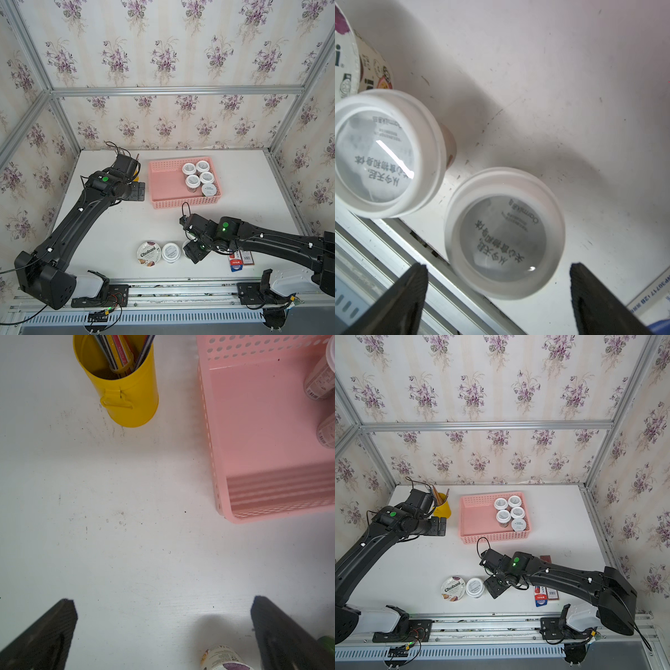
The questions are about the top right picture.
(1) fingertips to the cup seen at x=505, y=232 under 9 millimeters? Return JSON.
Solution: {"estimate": false}
